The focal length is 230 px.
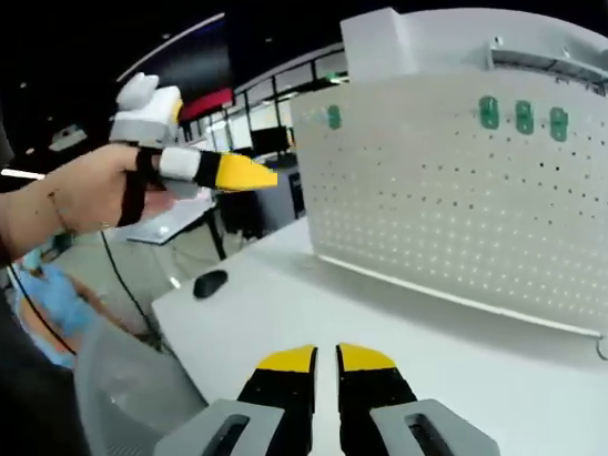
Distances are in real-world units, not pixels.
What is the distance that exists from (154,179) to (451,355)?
420 millimetres

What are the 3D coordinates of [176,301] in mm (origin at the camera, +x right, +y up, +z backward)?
(-312, -173, -493)

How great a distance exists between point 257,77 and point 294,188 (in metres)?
3.40

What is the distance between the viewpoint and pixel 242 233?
2842 mm

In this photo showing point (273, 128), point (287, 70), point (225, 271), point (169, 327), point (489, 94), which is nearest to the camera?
point (489, 94)

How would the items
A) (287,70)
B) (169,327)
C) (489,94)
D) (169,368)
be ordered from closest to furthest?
(489,94) → (169,368) → (169,327) → (287,70)

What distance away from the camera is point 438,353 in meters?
0.26

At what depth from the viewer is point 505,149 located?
208 millimetres

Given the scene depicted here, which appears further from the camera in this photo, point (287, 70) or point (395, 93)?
point (287, 70)

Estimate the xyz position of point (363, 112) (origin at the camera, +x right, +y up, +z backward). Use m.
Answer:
(0.093, 0.190, -0.343)

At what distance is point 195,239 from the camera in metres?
3.02

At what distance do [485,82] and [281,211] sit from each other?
2.39 meters

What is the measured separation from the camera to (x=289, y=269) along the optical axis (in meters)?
0.55

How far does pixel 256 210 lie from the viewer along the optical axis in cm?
278.8

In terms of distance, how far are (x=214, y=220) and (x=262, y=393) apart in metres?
0.95

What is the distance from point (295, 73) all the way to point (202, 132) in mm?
3566

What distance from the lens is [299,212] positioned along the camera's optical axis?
8.276 feet

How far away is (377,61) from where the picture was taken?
2091 millimetres

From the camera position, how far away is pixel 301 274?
52.2 centimetres

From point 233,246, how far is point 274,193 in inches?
30.34

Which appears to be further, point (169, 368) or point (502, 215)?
point (169, 368)

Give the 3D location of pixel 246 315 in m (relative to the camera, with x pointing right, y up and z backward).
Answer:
(-0.112, -0.167, -0.421)

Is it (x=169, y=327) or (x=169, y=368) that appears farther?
(x=169, y=327)
